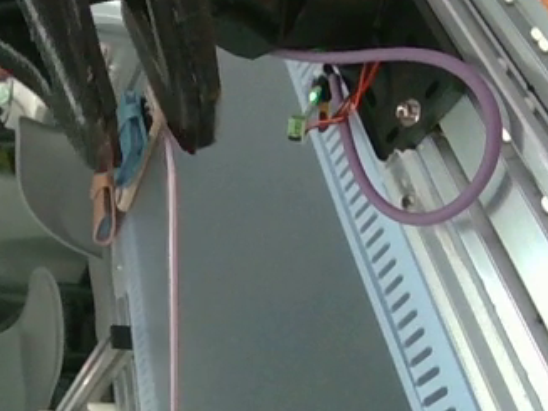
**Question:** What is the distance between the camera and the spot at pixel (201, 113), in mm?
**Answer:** Close to 107 millimetres.

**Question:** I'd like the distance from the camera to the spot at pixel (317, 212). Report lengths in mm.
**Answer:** About 464 millimetres.

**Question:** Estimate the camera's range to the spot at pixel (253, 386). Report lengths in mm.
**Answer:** The camera is 504 millimetres from the spot at pixel (253, 386).

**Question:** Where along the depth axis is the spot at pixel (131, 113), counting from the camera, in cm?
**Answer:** Roughly 76.6 centimetres from the viewpoint.

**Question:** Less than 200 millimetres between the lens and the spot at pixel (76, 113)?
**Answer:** Yes.

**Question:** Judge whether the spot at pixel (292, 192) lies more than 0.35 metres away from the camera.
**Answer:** Yes.

